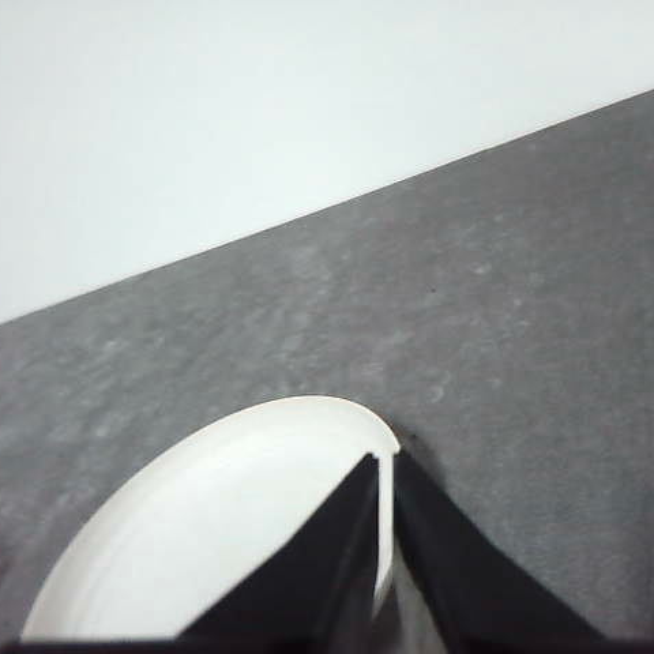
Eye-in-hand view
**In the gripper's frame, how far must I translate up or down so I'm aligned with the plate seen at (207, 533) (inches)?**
Down 5.9 inches.

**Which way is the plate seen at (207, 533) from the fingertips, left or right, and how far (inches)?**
Left 3.7 inches.

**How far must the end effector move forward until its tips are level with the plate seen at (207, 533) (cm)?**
About 16.3 centimeters.

